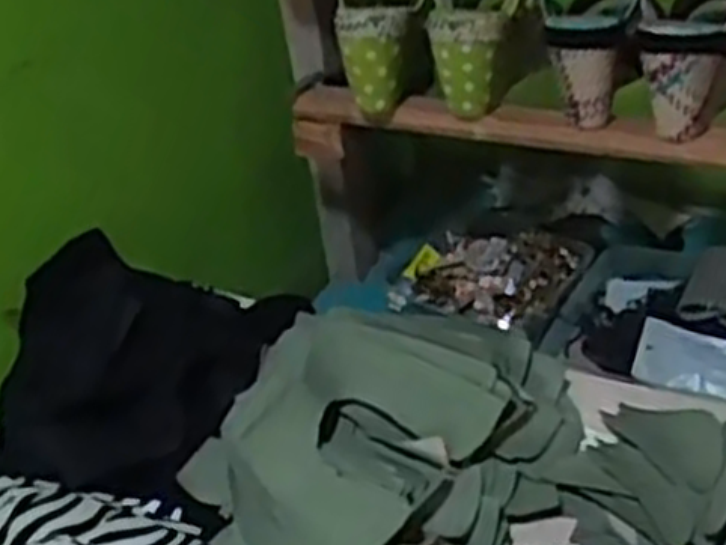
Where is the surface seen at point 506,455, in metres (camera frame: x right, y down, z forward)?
(0.096, 0.122, 0.764)

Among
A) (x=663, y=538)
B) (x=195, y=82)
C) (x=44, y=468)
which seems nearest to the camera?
(x=663, y=538)

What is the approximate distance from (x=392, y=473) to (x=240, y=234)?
0.457 meters

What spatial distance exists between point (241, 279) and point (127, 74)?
0.230m

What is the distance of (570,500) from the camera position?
0.744 m

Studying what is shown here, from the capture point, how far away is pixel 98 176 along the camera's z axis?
0.957m

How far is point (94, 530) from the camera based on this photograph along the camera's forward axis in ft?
2.409

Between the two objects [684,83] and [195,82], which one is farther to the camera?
[195,82]

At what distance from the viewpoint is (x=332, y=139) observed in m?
1.065

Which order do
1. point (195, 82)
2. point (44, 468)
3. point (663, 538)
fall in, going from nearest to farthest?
point (663, 538), point (44, 468), point (195, 82)

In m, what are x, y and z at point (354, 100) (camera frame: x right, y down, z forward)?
(-0.007, -0.150, 1.004)

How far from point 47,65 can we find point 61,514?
0.384 m

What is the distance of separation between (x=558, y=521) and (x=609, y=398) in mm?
106

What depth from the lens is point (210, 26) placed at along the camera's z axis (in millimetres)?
1056

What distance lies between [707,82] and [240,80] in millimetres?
444

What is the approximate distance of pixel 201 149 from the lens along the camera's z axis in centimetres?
107.0

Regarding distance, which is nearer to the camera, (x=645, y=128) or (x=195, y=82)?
(x=645, y=128)

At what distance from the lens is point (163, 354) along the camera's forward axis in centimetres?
86.8

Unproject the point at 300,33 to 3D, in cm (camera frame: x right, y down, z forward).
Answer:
(-6.0, -22.9, 111.1)

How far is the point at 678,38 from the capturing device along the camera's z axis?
838 mm

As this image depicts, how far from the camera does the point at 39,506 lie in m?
0.747

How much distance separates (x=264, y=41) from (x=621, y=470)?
1.866ft
